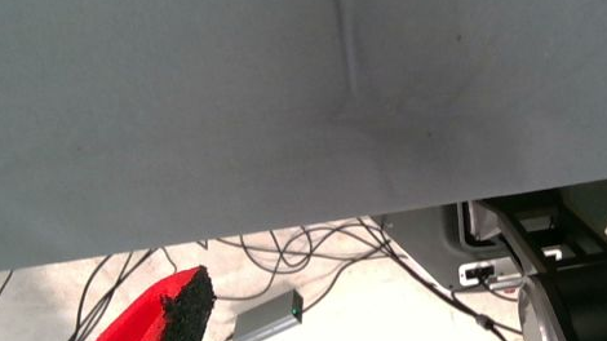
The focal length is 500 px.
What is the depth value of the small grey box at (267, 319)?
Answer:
142 cm
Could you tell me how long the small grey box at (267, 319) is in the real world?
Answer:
22 cm
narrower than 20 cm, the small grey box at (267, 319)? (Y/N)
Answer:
Y
